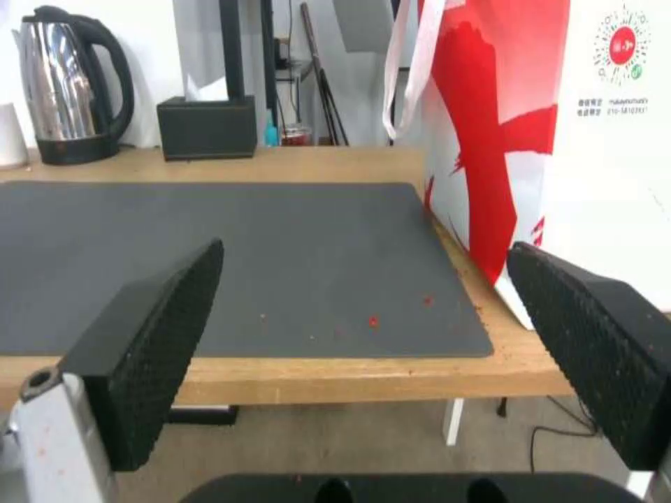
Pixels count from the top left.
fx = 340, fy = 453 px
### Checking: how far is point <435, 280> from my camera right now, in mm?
387 millimeters

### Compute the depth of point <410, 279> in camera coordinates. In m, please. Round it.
0.39 meters

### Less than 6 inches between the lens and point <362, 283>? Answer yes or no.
no

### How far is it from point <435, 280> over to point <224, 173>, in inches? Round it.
19 inches

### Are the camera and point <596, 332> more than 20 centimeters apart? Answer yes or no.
no

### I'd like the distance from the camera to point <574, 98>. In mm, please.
265 millimeters

